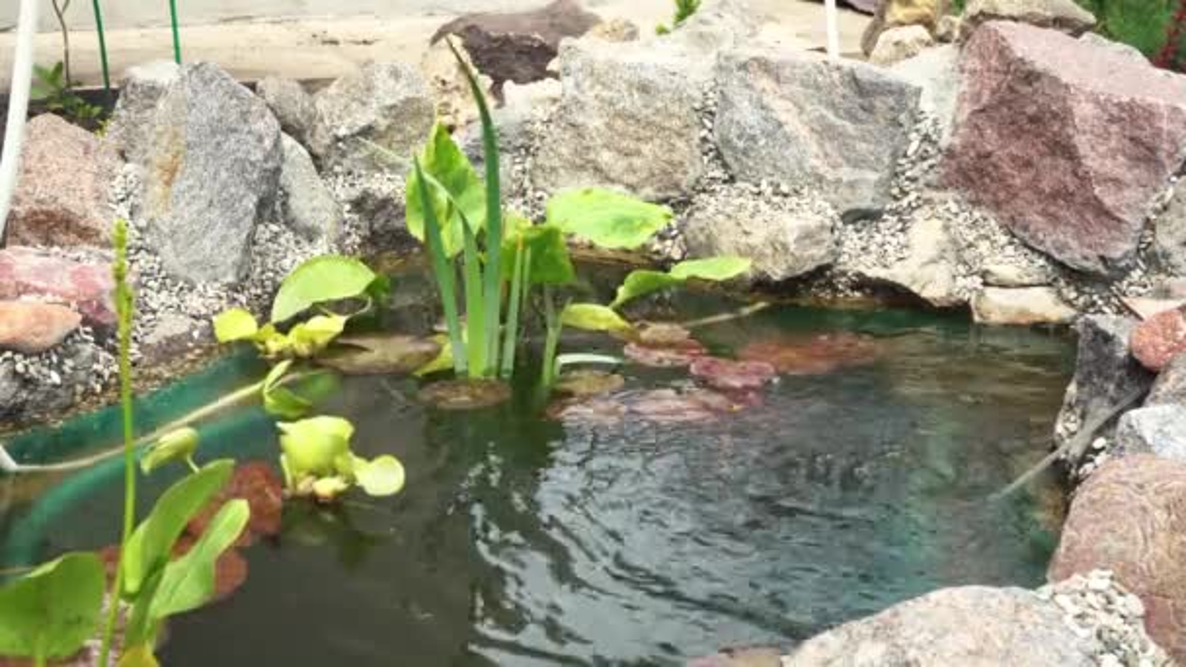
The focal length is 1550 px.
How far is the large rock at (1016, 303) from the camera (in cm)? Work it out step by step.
Endpoints: (970, 309), (1074, 308)
Real size ≈ 30.8 cm
Size in the image = √((1074 - 970)² + (309 - 308)²) = 104 px
Distance = focal length · real size / size in the image = 1550 · 30.8 / 104 = 459.0 cm
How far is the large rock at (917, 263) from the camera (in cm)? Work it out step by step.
Endpoints: (861, 272), (959, 272)
Real size ≈ 29.6 cm
Size in the image = 959 - 861 = 98 px
Distance = focal length · real size / size in the image = 1550 · 29.6 / 98 = 468.2 cm
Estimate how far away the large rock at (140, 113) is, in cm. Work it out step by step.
Endpoints: (171, 61), (125, 161)
Real size ≈ 32.5 cm
Size in the image = √((171 - 125)² + (161 - 61)²) = 110 px
Distance = focal length · real size / size in the image = 1550 · 32.5 / 110 = 458.0 cm
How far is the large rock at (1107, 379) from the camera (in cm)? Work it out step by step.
Endpoints: (1089, 314), (1061, 443)
Real size ≈ 29.9 cm
Size in the image = √((1089 - 1061)² + (443 - 314)²) = 132 px
Distance = focal length · real size / size in the image = 1550 · 29.9 / 132 = 351.1 cm
